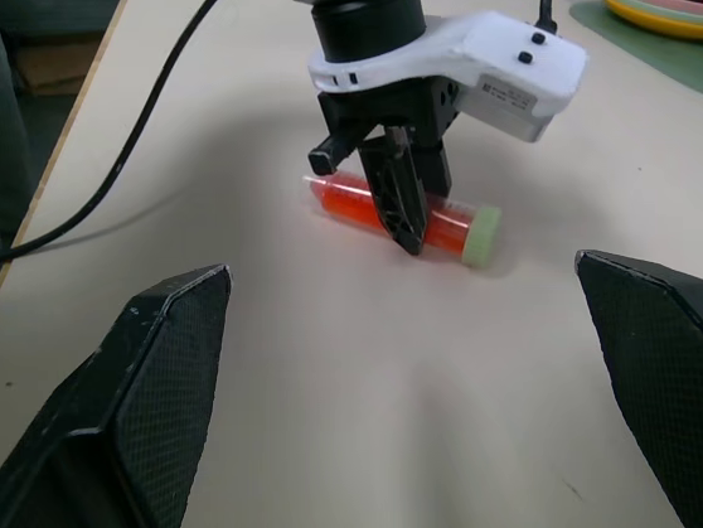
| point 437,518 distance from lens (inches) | 7.1 |
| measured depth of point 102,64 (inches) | 17.7 |
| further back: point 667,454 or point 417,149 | point 417,149 |
